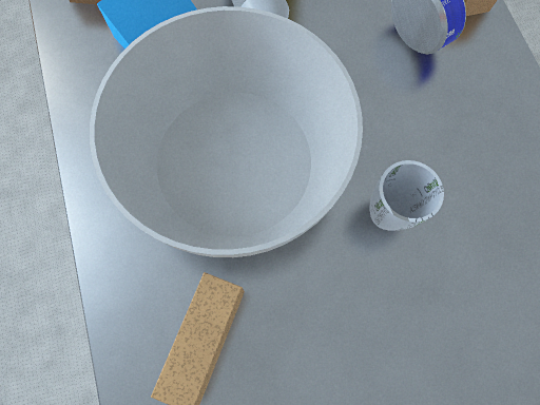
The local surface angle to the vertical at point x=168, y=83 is 22 deg.
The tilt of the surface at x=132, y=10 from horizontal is 33 deg.
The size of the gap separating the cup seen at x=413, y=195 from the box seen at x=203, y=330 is 144 mm.
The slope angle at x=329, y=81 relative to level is 80 deg.
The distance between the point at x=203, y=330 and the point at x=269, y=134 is 225 mm.
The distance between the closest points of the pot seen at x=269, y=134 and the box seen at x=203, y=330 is 16 mm.
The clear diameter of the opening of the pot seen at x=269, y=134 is 233 mm.
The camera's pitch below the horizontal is 74 deg.
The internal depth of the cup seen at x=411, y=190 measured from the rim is 80 mm.
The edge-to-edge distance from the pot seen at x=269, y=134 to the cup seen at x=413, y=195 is 27 mm.
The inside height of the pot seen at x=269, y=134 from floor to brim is 98 mm.
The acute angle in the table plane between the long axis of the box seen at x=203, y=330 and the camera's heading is 19 deg.
